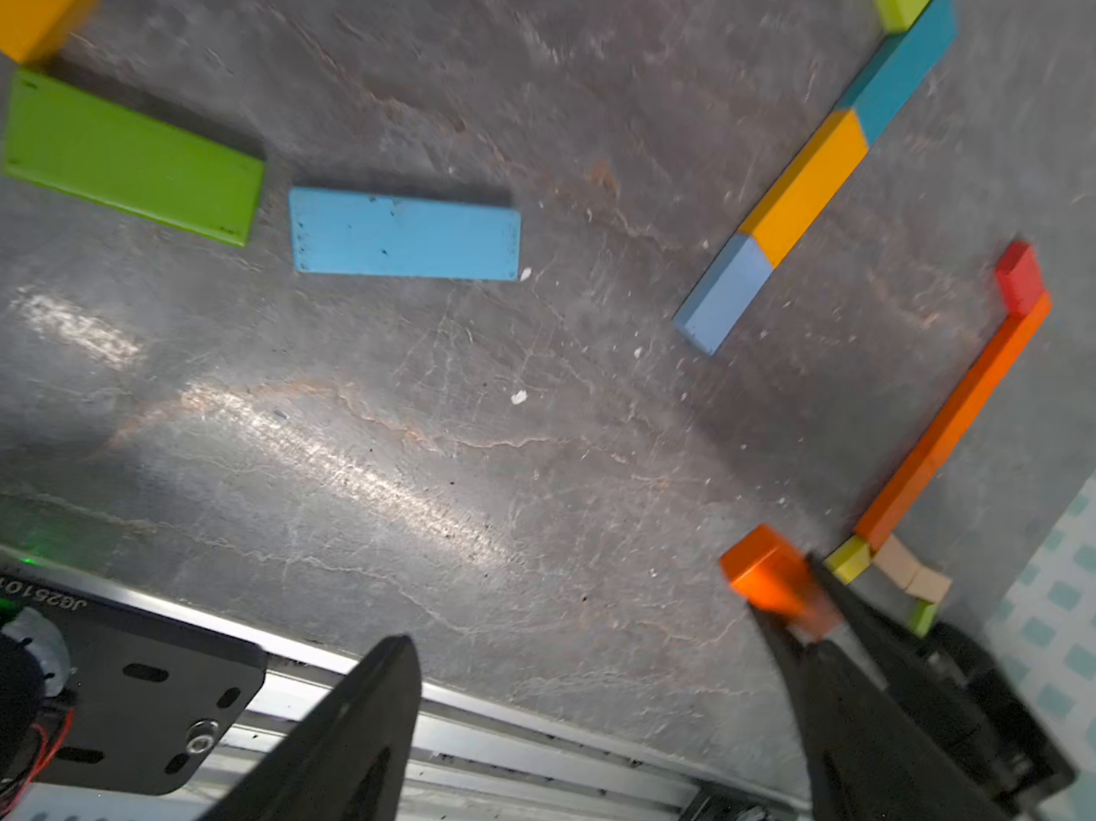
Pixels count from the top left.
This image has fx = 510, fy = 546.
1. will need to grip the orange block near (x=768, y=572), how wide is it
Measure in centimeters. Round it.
3 cm
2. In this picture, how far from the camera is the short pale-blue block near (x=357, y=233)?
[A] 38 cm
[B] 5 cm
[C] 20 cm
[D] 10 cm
C
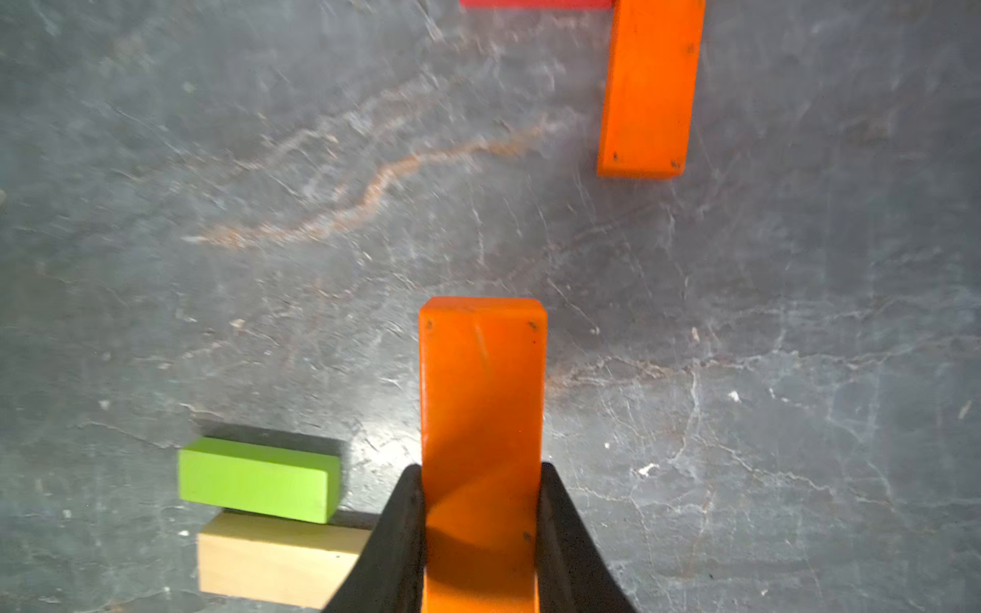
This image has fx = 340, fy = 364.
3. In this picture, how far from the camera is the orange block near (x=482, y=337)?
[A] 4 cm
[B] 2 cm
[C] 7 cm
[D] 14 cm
C
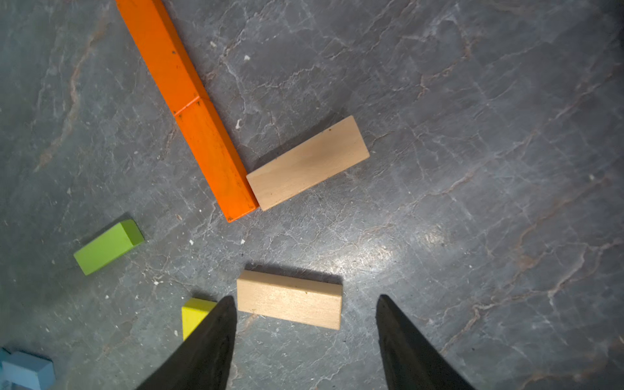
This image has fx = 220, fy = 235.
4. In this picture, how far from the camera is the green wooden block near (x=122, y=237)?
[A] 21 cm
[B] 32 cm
A
